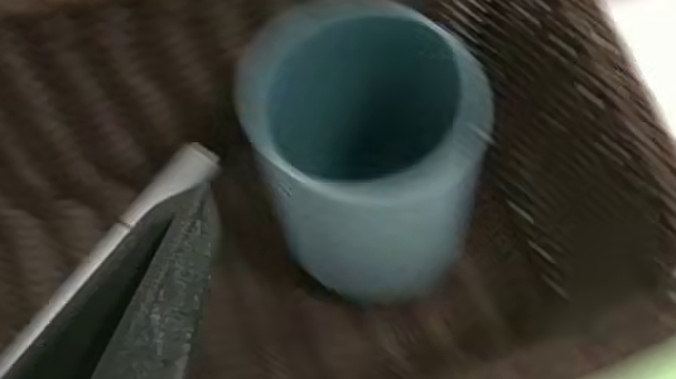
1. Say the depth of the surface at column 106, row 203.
371 mm.
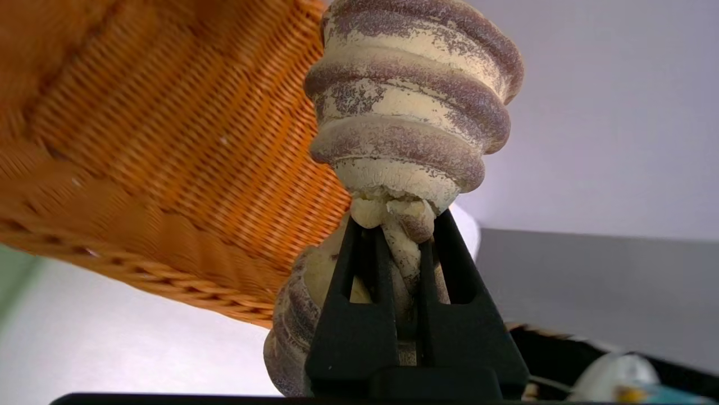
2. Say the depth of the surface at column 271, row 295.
222 mm.
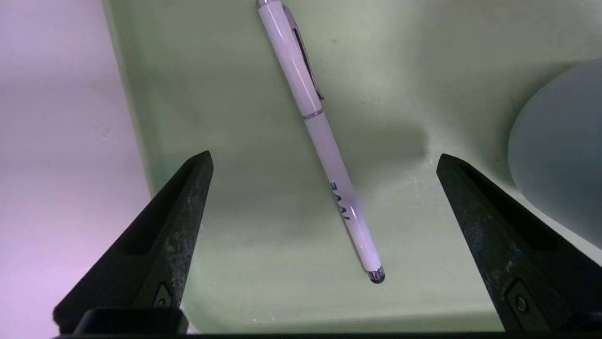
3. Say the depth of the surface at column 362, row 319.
168 mm.
